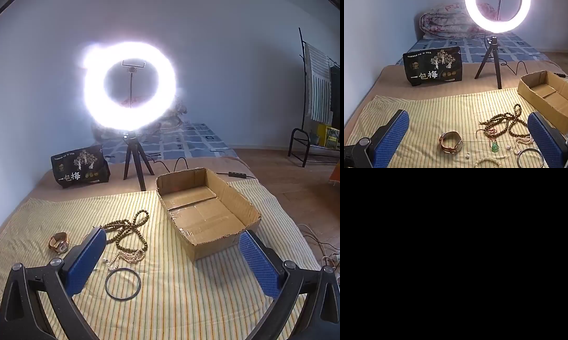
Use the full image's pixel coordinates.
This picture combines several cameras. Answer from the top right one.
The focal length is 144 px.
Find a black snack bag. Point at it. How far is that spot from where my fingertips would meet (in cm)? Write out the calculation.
Where the fingertips would meet: pixel (466, 108), depth ≈ 13.1 cm
Black snack bag: pixel (432, 66), depth ≈ 56.0 cm
Ahead = object depth − fingertip depth = 56.0 − 13.1 = 42.9 cm
Right of the fingertips ≈ -13.5 cm
Down from the fingertips ≈ -5.5 cm
Distance = √(ahead² + right² + down²) = √(42.9² + (-13.5)² + (-5.5)²) = 45.3 cm
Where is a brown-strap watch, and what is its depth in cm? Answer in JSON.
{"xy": [451, 142], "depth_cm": 33.6}
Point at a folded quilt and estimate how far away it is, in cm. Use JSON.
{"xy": [447, 21], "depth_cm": 123.4}
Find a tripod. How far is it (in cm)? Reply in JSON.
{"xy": [493, 47], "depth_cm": 54.2}
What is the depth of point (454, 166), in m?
0.275
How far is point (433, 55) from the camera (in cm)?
55.8
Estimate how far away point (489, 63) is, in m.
0.771
